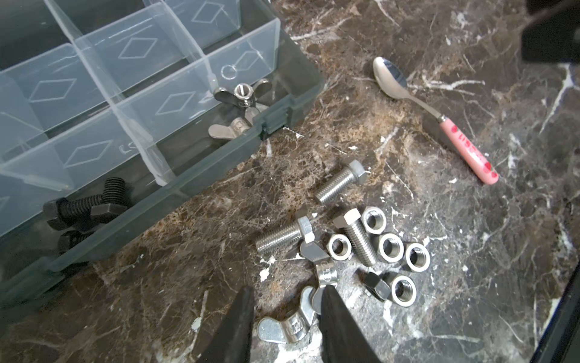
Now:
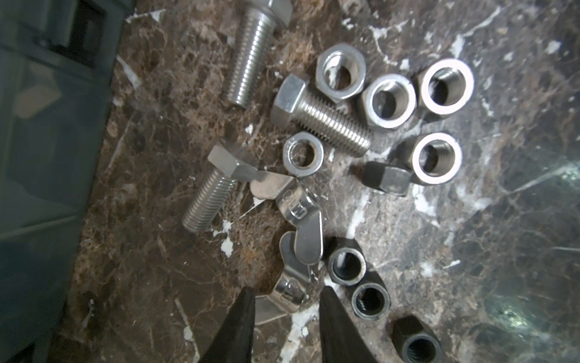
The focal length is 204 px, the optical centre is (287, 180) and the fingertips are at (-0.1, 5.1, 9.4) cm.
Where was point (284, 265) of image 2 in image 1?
[300, 307]
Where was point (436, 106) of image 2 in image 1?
[410, 263]
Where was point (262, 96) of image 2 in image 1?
[329, 203]
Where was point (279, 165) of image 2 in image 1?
[321, 243]
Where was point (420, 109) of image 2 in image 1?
[402, 260]
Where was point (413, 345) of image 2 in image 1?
out of view
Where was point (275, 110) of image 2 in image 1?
[341, 219]
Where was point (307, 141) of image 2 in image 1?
[344, 241]
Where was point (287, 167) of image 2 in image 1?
[328, 248]
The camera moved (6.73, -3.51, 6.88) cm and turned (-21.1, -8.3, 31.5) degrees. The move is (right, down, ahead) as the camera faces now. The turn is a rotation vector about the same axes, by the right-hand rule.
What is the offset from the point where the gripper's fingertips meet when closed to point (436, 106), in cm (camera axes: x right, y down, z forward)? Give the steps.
Same point in image 1: (410, 263)
Lens distortion: small, but non-square pixels can throw off triangulation
Depth by eye ≈ 9.5 cm
Right of the camera ≈ 6.9 cm
Down from the camera ≈ -3.2 cm
Offset = (right, down, depth) - fingertips = (6.9, -3.2, 9.5) - (-0.1, 5.1, 9.4) = (7.0, -8.3, 0.1) cm
If I closed now, would that point be between the fingertips? no
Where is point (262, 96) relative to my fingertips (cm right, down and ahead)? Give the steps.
Same point in image 1: (329, 203)
Lens distortion: small
Corrected for the turn = (329, 203) rotated by (21.1, 8.3, -31.5) degrees = (348, 93)
Disparity in x = 348 - 262 = 86 px
Pixels from centre = 348 - 287 = 61 px
Depth = (focal length * move right - pixels from centre * move ahead) / disparity = (204 * 6.73 - 61 * 6.88) / 86 = (1372.92 - 419.68) / 86 = 953.24 / 86 = 11.1 cm
Right of the camera ≈ -1.4 cm
Down from the camera ≈ -4.2 cm
Offset = (right, down, depth) - fingertips = (-1.4, -4.2, 11.1) - (-0.1, 5.1, 9.4) = (-1.3, -9.3, 1.7) cm
If I closed now, would that point be between the fingertips? no
